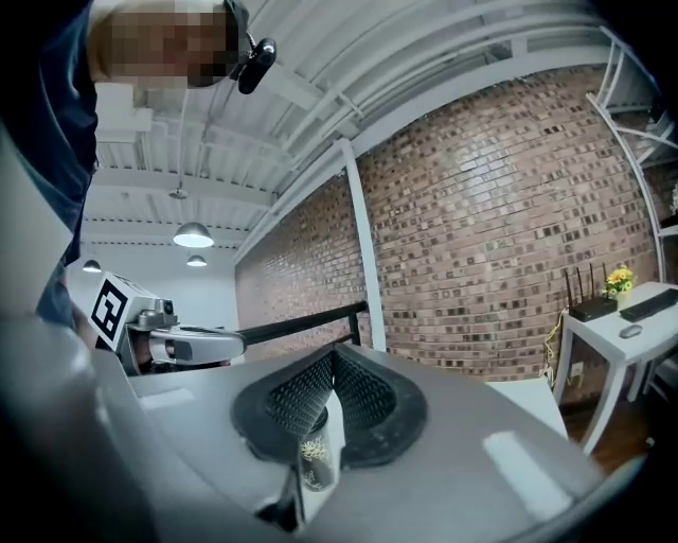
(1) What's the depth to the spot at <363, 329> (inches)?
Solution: The camera is 53 in from the spot at <363, 329>.
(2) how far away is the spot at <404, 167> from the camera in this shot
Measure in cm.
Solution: The depth is 109 cm.
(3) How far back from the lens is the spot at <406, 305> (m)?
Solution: About 1.11 m from the camera.
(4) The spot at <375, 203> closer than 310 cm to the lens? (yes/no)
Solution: Yes
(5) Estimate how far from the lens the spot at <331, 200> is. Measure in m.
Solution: Estimated at 1.64 m.
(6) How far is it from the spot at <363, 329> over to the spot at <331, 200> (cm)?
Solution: Looks like 133 cm.
